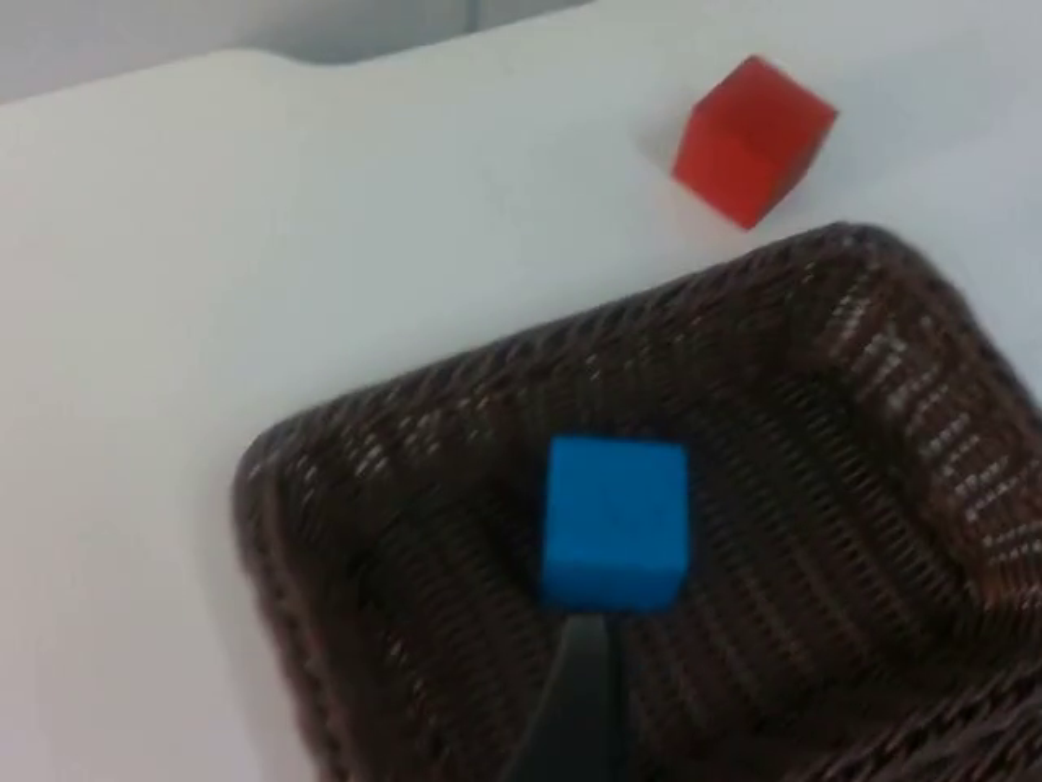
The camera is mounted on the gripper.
Input: What width must the gripper clear to close on the blue cube seen at (616, 538)?
Output: 49 millimetres.
Input: Depth estimate for the blue cube seen at (616, 538), please.
Output: 343 millimetres.
Input: What depth does the camera see the dark brown woven wicker basket at?
Output: 391 millimetres.
Input: Tell me the distance from the viewpoint to the red cube seen at (754, 134).
Output: 450 millimetres.
Input: Distance, the red cube seen at (754, 134) to the blue cube seen at (616, 538)?
Output: 211 millimetres.
